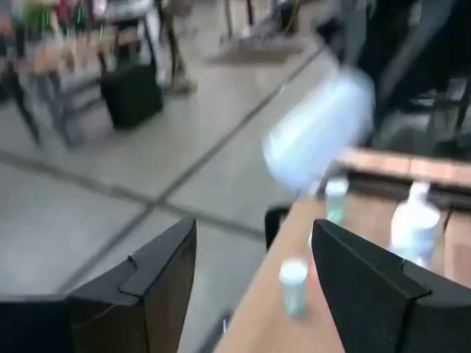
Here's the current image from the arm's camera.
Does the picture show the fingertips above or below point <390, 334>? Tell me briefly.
In the picture, the fingertips are above point <390, 334>.
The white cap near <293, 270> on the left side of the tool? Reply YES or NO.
NO
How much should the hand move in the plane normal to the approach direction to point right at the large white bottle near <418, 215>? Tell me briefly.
Shift 17.7 cm right and 8.7 cm down.
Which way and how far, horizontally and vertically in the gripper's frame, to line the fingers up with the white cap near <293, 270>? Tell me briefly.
Move the gripper 5.0 cm right and 13.5 cm down.
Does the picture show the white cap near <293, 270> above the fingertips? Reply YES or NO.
NO.
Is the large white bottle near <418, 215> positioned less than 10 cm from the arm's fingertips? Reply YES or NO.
NO
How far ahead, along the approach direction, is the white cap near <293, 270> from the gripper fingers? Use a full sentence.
The approach-axis offset between the TCP and the white cap near <293, 270> is 16.7 cm.
